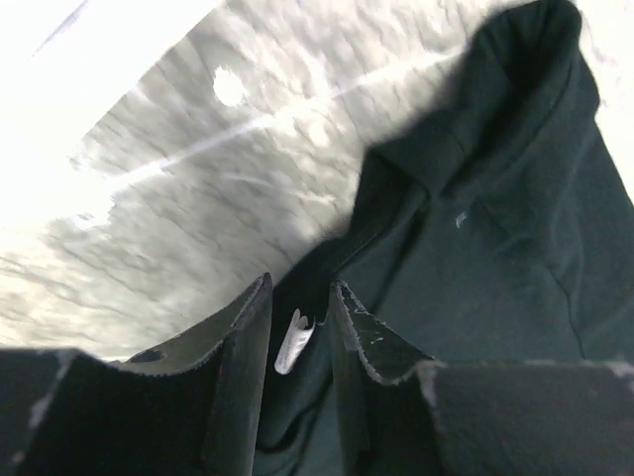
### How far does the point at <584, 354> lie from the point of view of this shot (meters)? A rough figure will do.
0.25 meters.

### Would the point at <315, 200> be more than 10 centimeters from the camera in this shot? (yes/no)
Yes.

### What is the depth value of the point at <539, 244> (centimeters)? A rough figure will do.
17 centimeters.

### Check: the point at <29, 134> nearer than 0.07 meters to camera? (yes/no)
No.

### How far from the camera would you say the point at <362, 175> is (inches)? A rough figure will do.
6 inches.

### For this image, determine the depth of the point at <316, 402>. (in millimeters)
191 millimeters.

